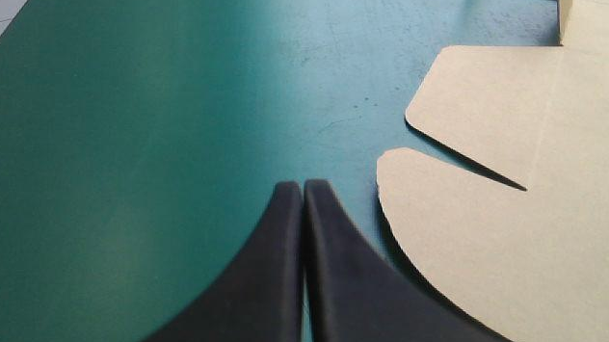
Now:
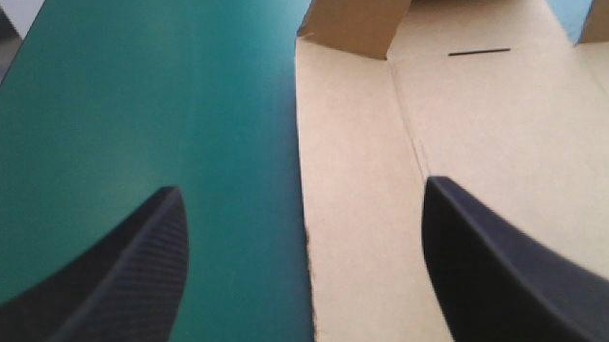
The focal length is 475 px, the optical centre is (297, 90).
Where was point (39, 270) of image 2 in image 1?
[8, 220]
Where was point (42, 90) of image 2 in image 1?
[26, 63]
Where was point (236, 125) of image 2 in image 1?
[221, 90]
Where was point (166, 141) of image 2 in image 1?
[149, 104]
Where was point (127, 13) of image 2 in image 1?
out of view
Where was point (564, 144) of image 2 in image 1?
[551, 101]
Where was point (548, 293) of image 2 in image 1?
on the gripper
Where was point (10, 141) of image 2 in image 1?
out of view
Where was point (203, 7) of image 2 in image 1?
out of view
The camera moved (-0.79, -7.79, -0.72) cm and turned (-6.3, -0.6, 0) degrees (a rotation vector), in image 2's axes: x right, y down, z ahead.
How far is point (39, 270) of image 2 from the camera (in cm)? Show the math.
Match in image 1: (8, 220)
Lens distortion: small
Without the rotation = (8, 220) rotated by (6.3, 0.6, 0) degrees = (21, 165)
Shift in y = 165 − 270 = -105 px
Pixels from centre = 165 − 90 = 75 px
Depth = (focal length × move down − pixels from centre × move ahead) / shift = (475 × (-7.79) − 75 × (-0.72)) / (-105) = (-3700.25 − (-54)) / (-105) = -3646.25 / (-105) = 34.7 cm
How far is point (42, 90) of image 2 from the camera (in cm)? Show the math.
Match in image 1: (26, 63)
Lens distortion: small
Without the rotation = (26, 63) rotated by (6.3, 0.6, 0) degrees = (29, 10)
Shift in y = 10 − 90 = -80 px
Pixels from centre = 10 − 90 = -80 px
Depth = (focal length × move down − pixels from centre × move ahead) / shift = (475 × (-7.79) − (-80) × (-0.72)) / (-80) = (-3700.25 − 57.6) / (-80) = -3757.85 / (-80) = 47.0 cm
